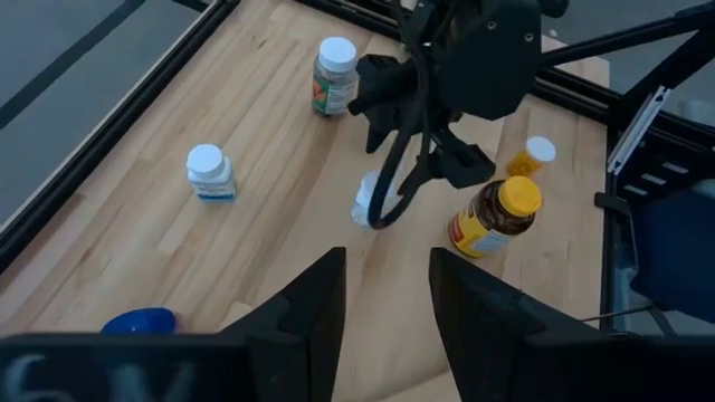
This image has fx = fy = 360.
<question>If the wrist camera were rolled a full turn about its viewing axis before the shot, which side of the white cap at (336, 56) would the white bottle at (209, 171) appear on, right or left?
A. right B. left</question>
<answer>B.</answer>
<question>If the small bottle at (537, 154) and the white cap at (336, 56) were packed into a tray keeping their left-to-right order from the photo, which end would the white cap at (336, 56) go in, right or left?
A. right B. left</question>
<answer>B.</answer>
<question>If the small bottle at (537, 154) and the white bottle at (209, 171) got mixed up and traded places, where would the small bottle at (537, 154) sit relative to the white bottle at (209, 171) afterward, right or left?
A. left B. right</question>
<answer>A.</answer>
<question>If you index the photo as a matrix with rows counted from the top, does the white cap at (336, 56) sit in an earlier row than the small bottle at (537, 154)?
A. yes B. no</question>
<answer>A.</answer>
